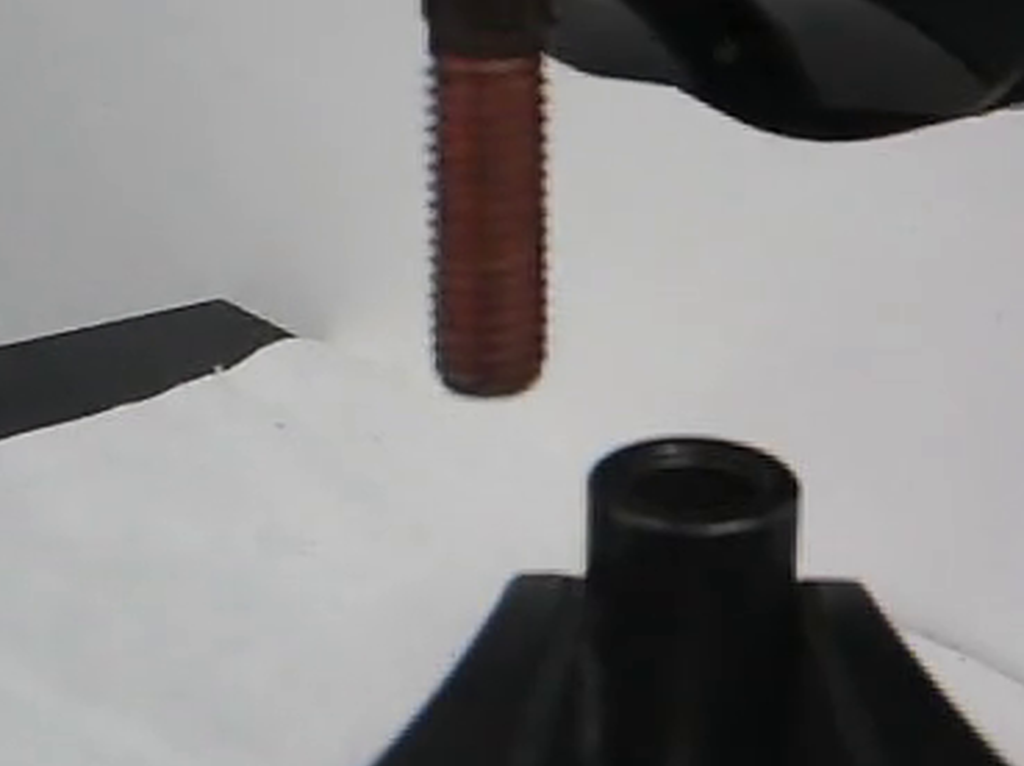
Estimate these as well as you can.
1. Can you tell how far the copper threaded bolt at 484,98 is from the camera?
That's 4.1 inches.
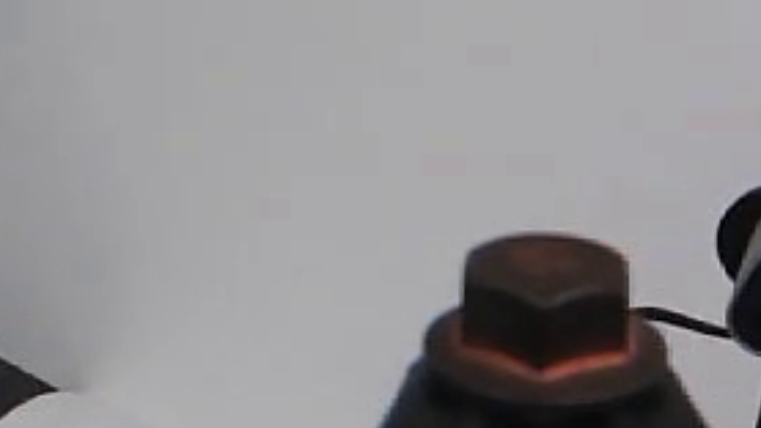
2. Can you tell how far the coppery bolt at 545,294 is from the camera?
That's 4.1 inches.
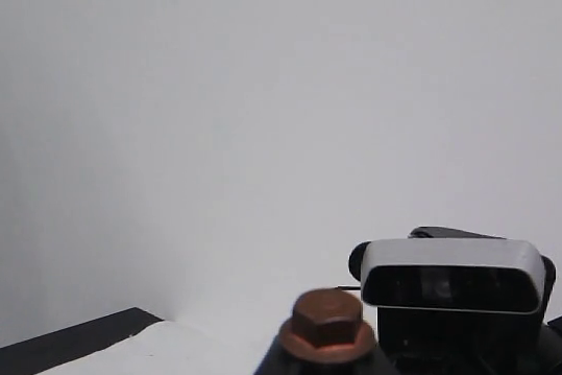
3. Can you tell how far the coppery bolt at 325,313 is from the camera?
That's 3.9 inches.
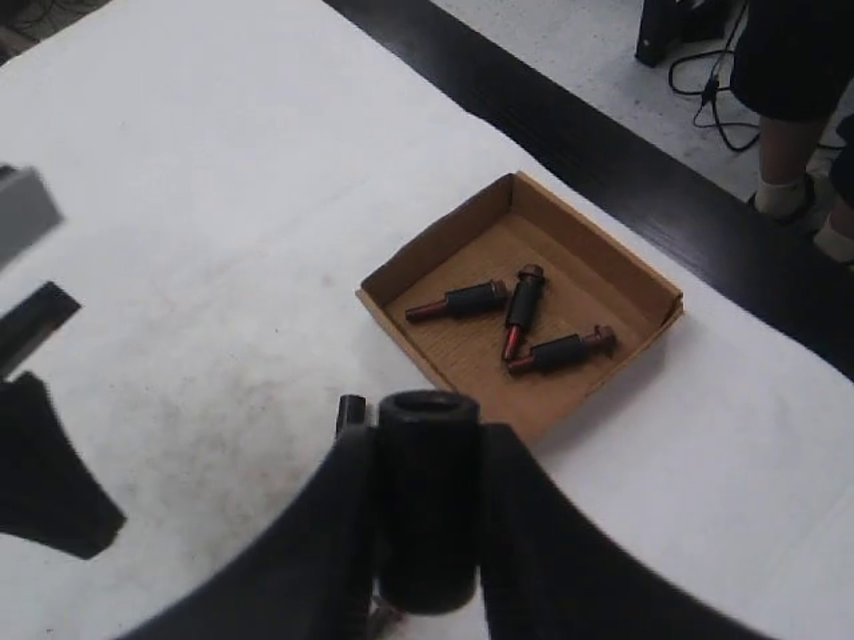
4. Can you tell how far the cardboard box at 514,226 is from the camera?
That's 19.9 inches.
